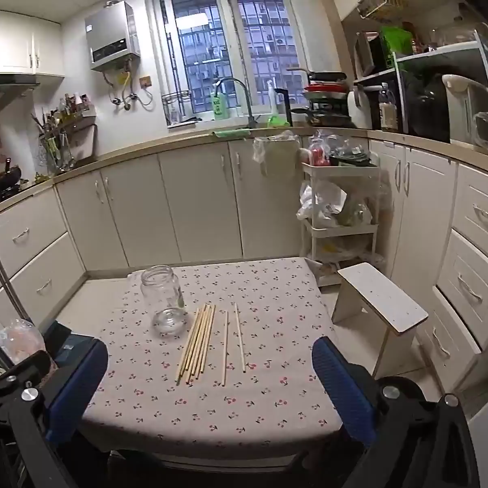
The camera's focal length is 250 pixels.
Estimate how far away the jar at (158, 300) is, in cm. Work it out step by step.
Real size ~ 7.9 cm
Edge pixels: (146, 305), (181, 294)
Apparent size = sqrt((181 - 146)**2 + (305 - 294)**2) = 37 px
Depth = focal length * real size / apparent size = 250 * 7.9 / 37 = 53.4 cm
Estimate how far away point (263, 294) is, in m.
0.585
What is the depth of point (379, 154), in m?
0.902
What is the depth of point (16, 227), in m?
1.043
